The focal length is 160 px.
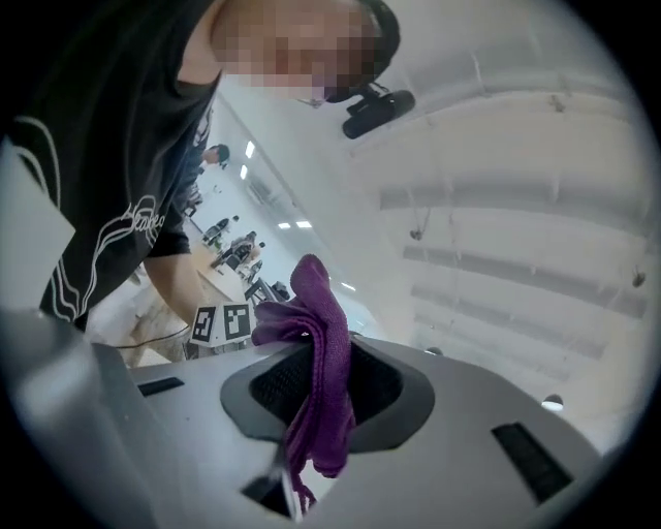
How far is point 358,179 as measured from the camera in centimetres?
286.4

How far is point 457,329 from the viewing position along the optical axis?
3903 millimetres

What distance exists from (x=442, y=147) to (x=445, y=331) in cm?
542.1

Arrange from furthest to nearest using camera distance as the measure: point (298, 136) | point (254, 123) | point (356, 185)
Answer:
point (356, 185) > point (298, 136) > point (254, 123)

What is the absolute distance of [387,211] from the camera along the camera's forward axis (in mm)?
3144

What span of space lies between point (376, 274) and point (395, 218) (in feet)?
4.757

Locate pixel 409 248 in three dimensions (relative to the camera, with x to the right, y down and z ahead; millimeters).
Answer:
(2043, -317, 3799)

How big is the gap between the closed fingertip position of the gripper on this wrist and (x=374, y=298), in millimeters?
4276

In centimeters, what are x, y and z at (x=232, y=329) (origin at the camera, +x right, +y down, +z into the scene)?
(-14.4, 10.0, 19.6)

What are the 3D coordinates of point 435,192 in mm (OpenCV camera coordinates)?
(1721, -1122, 2173)

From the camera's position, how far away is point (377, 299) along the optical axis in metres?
4.180

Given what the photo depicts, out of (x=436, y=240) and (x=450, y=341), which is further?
(x=450, y=341)

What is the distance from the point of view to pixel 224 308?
194 mm

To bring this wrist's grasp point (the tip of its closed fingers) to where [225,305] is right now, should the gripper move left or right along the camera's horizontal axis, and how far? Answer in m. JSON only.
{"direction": "left", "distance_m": 0.147}

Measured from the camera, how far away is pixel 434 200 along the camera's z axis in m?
2.274

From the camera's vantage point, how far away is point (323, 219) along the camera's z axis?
2.759 m

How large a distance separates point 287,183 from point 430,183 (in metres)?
2.301

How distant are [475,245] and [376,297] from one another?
2.683 meters

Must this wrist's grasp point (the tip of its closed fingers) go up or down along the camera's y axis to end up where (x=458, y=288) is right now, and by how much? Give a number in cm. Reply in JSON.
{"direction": "down", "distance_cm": 66.8}

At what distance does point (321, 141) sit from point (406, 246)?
10.140ft

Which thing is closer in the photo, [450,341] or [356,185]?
[356,185]

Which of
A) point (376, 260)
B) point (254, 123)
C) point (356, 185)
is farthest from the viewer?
point (376, 260)

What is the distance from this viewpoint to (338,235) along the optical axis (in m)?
2.999

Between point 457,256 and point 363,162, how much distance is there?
9.026 feet

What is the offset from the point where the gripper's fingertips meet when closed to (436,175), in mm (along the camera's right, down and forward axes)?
(1624, -1367, 1842)

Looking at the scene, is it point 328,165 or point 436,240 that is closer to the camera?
point 328,165

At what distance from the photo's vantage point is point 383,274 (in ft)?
13.209
